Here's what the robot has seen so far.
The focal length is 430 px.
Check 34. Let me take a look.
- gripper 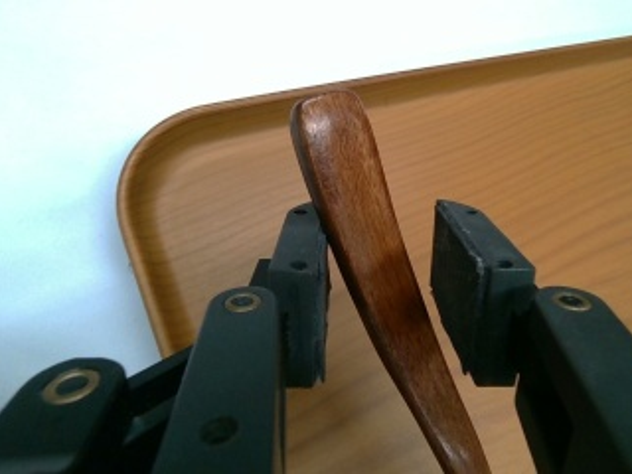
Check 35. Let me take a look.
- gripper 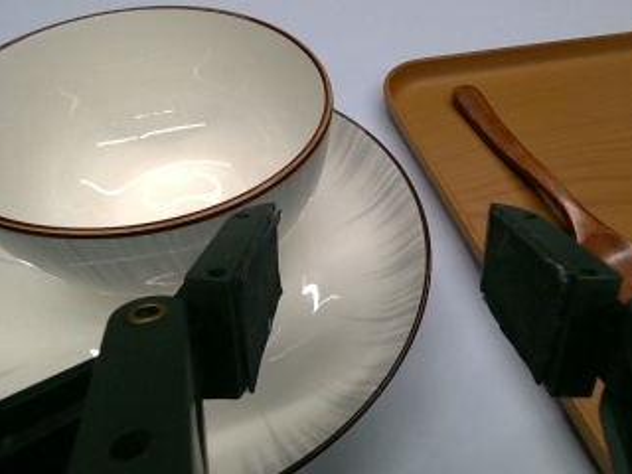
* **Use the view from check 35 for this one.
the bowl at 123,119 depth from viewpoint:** 0.18m
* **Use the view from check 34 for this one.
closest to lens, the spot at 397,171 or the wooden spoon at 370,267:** the wooden spoon at 370,267
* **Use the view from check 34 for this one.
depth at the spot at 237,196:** 0.14m
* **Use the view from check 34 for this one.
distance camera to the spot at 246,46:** 0.17m
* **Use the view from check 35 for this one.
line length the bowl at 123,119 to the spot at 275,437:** 0.13m
